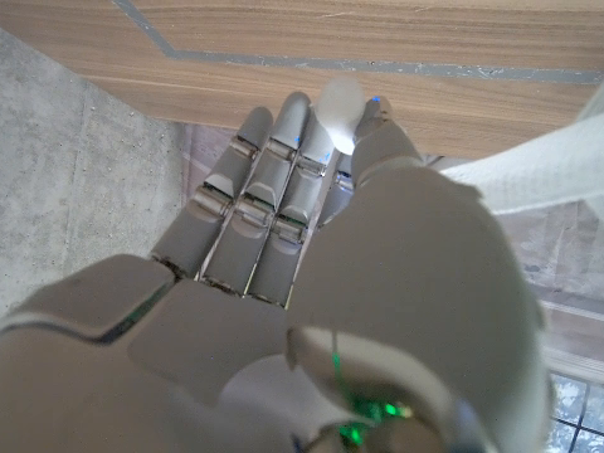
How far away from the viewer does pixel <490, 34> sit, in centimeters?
23.0 centimeters.
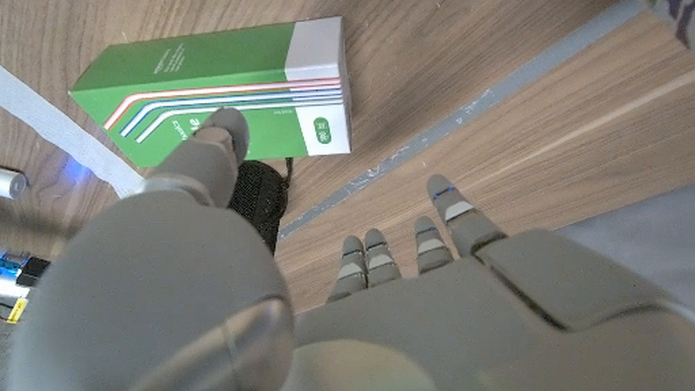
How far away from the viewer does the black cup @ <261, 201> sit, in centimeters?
32.8 centimeters.
